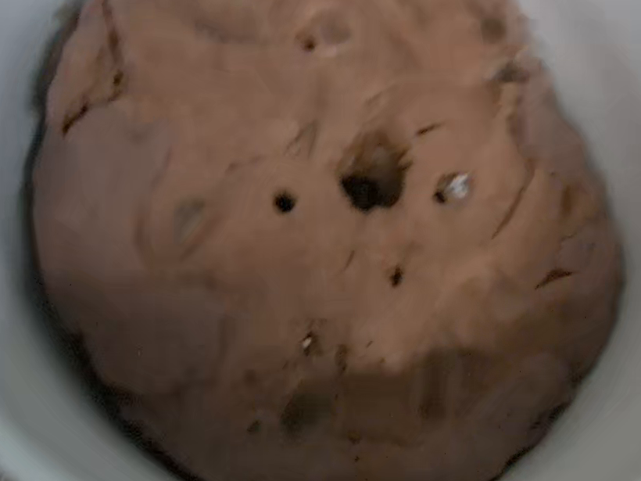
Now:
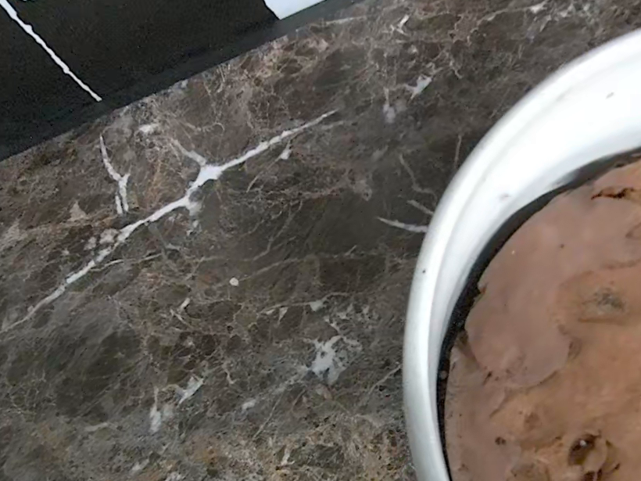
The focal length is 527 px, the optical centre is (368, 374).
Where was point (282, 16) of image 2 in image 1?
out of view
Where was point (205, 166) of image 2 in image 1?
out of view
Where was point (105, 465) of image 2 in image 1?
out of view
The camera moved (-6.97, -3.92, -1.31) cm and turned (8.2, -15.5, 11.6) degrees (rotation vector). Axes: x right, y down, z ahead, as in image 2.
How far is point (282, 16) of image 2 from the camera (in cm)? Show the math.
Same point in image 1: out of view, so can't triangulate
Depth by eye ≈ 43.0 cm
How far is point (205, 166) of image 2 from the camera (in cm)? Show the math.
Same point in image 1: out of view, so can't triangulate
Depth by eye ≈ 38.7 cm
